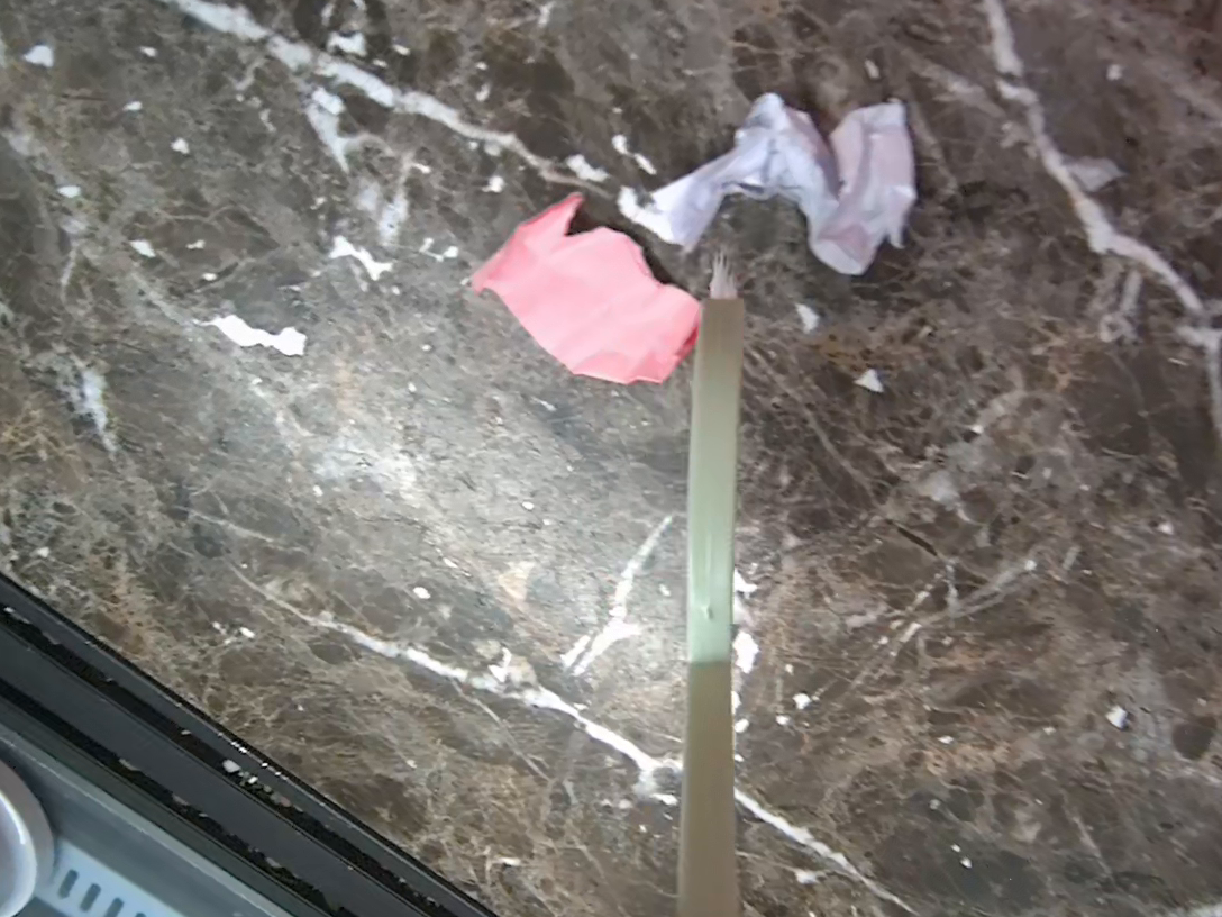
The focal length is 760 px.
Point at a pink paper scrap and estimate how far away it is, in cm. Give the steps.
Position in the image: (584, 292)
Endpoints: (548, 351), (639, 247)
Apparent size = √((639 − 548)² + (351 − 247)²) = 138 px
Real size ≈ 4.2 cm
Distance = focal length × real size ÷ apparent size = 760 × 4.2 ÷ 138 = 23.1 cm
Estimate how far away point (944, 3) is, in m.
0.213
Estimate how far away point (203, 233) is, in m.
0.244
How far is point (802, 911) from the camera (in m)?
0.314
